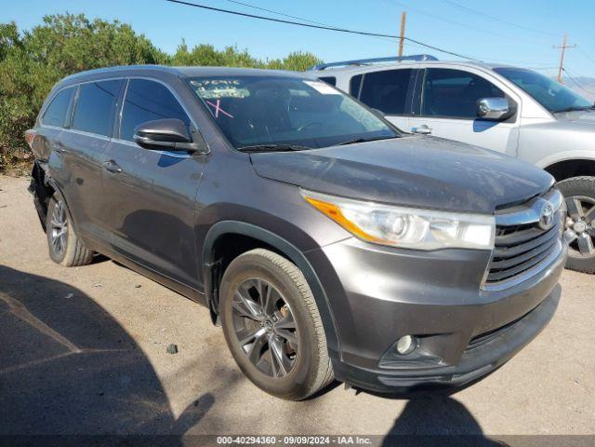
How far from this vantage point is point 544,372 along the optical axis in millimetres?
2902

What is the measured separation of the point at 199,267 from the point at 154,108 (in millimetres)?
1208

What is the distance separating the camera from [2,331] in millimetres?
3516

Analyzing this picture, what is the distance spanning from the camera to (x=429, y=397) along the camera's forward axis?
2.70m

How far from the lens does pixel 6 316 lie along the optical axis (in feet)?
12.3

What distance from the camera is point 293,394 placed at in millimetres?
2535

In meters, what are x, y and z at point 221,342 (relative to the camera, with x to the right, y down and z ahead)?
(-0.52, 0.81, 3.31)

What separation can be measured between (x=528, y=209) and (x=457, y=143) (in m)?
1.14

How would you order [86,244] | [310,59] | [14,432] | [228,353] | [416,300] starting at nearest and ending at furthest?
[416,300] < [14,432] < [228,353] < [86,244] < [310,59]

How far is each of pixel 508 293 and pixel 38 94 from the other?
10978 mm

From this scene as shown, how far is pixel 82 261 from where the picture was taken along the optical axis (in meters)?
4.70

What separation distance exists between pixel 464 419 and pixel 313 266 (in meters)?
1.19

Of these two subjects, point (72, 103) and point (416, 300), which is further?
point (72, 103)

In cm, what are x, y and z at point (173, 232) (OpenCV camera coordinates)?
(-78, 6, 302)

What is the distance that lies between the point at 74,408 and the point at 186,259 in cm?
101

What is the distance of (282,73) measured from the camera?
154 inches

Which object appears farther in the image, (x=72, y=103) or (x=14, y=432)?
(x=72, y=103)

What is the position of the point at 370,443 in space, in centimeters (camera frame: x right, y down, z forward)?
(35, 107, 235)

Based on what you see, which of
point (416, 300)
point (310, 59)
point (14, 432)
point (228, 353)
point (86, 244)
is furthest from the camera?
point (310, 59)

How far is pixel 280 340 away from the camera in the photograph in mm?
2602

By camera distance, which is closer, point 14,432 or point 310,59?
point 14,432

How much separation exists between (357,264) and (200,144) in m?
1.30

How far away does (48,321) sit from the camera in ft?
11.9
